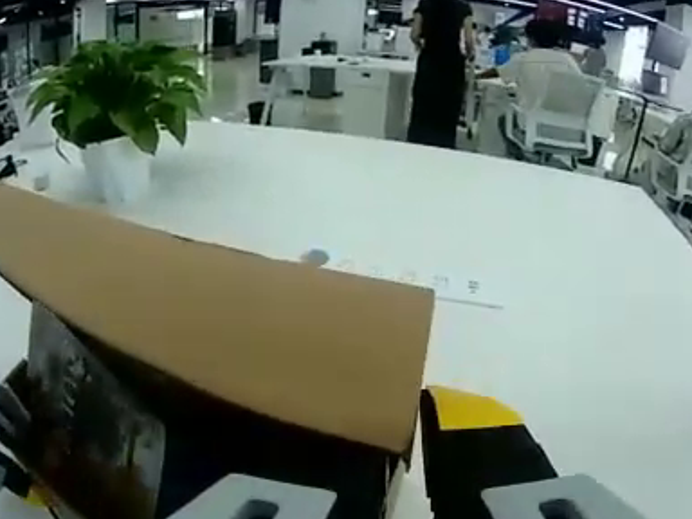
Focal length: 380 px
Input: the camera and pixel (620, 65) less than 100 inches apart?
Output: no
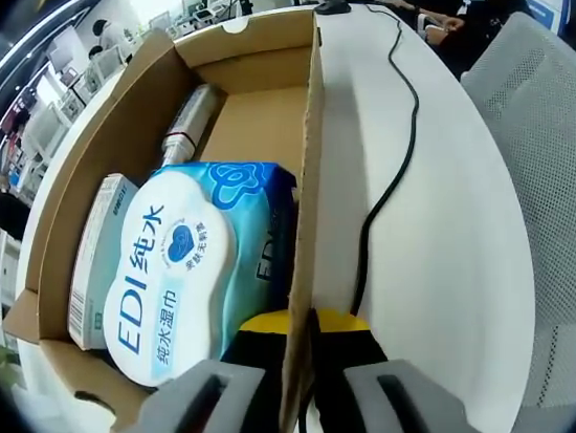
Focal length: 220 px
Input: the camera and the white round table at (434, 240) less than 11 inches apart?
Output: yes
